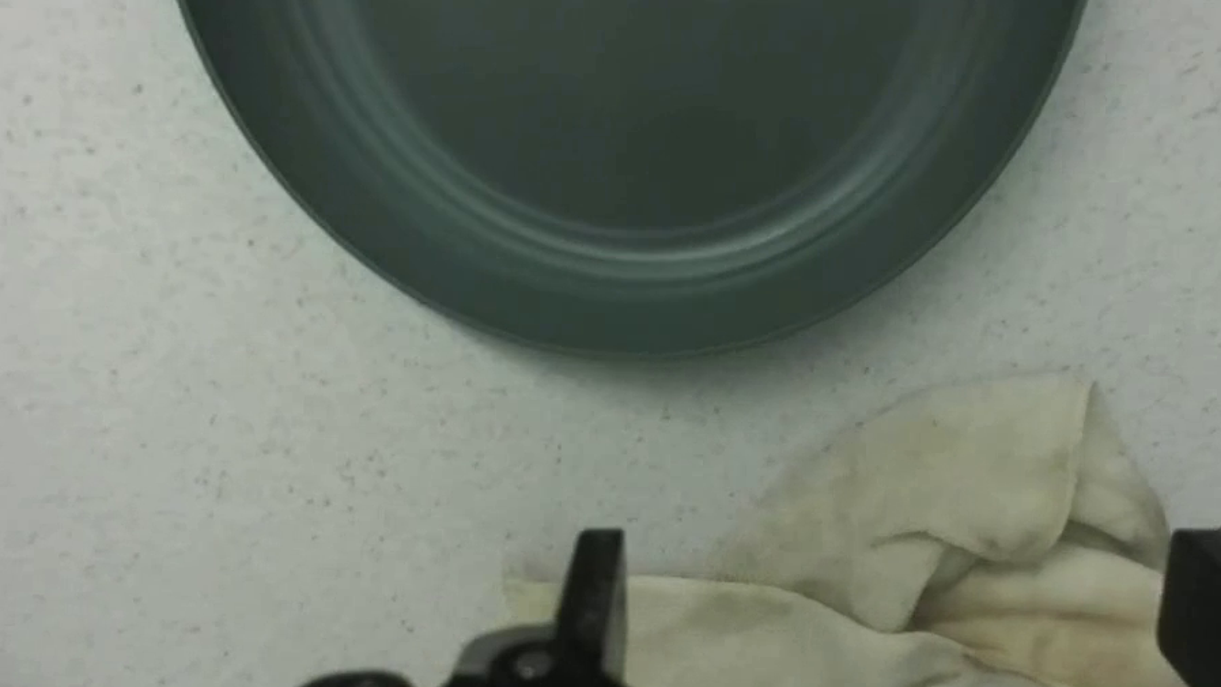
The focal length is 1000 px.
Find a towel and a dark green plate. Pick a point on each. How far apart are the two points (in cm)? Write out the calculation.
Towel: at (942, 559), depth: about 33.9 cm
Dark green plate: at (634, 142), depth: about 31.4 cm
Difference in the image plane: about 17.0 cm
Depth difference = 33.9 - 31.4 = 2.5 cm
Total distance = sqrt(difference in the image plane^2 + depth difference^2) = sqrt(17.0^2 + 2.5^2) = 17.2 cm
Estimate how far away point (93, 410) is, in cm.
36.1
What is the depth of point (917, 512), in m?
0.33
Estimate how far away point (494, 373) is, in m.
0.35
